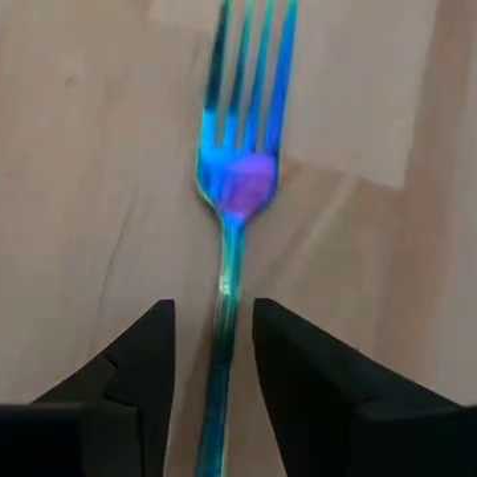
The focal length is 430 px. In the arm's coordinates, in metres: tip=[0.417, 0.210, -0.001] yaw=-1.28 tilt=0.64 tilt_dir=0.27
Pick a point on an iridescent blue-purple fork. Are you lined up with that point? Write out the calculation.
Iridescent blue-purple fork: pixel (243, 160)
Where the gripper would land, going straight down: (218, 314)
Gap right in the image ≈ 0.007 m
Gap up in the image ≈ 0.041 m
Image right, in the arm's axes = (cos(yaw), sin(yaw)) = (cos(-1.28), sin(-1.28)) = (0.287, -0.958)
Image up, in the arm's axes = (-sin(yaw), cos(yaw)) = (0.958, 0.287)
Move = gap right × image right + gap up × image up = 0.007 × (0.287, -0.958) + 0.041 × (0.958, 0.287) = (0.041, 0.005) m
New position = tip + move = (0.417, 0.210) + (0.041, 0.005) = (0.458, 0.215) m
Distance to move = √(0.041² + 0.005²) = 0.041 m
Lined up (within 0.02 m)? 0.041 ≥ 0.02, so no
